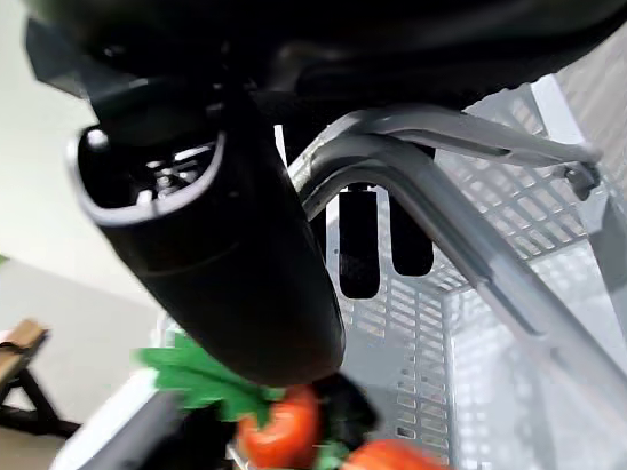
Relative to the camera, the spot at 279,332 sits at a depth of 2.7 inches.
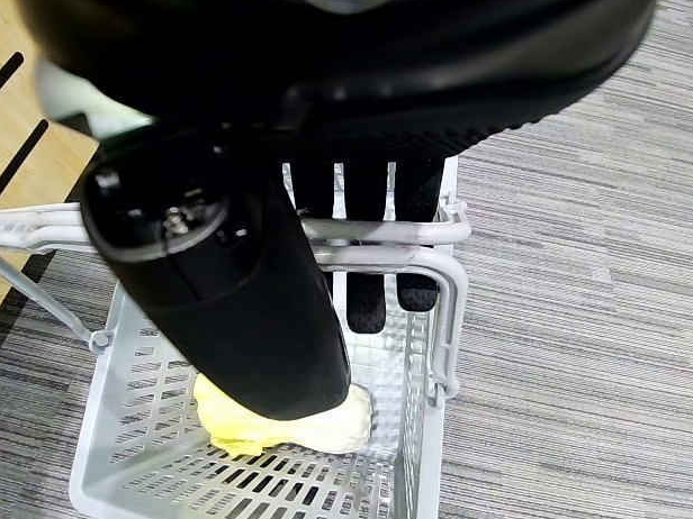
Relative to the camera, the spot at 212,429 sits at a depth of 13.7 inches.
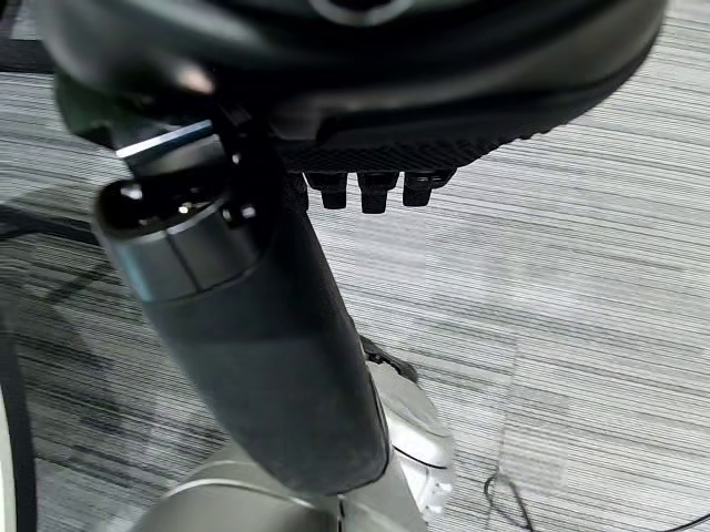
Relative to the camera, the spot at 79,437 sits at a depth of 25.3 inches.
